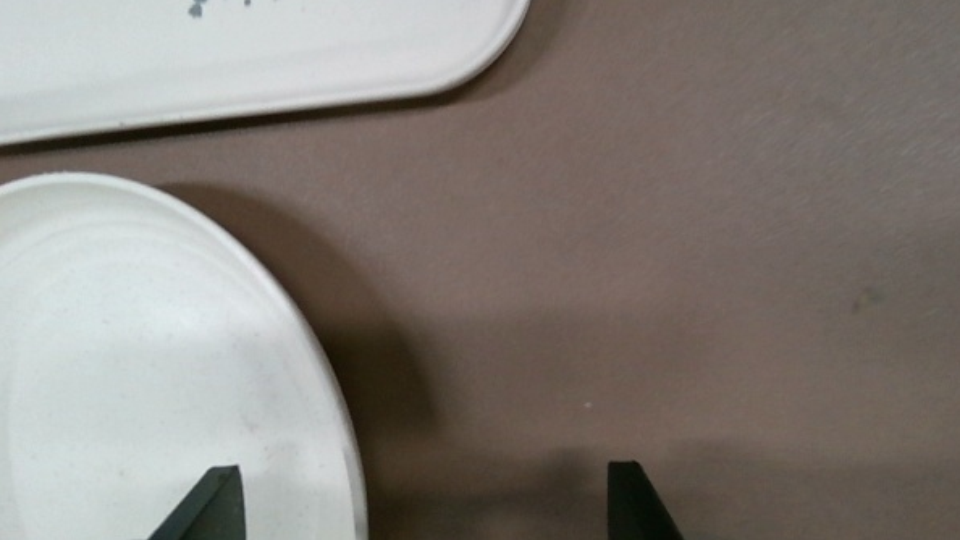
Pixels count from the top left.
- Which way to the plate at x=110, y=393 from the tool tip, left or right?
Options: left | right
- left
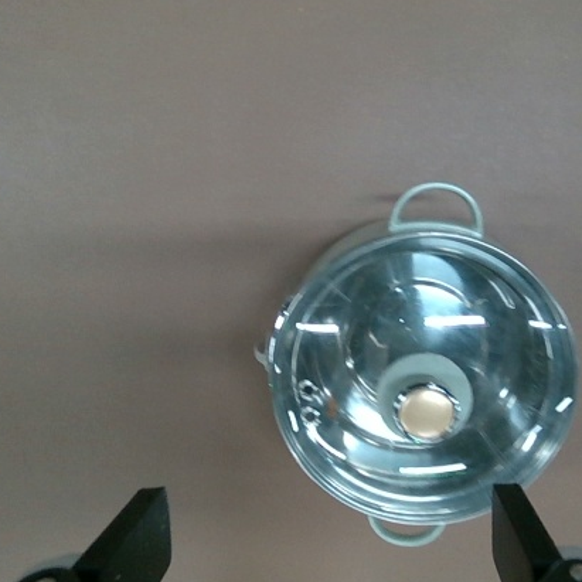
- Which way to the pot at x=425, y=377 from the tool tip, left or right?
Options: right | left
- right
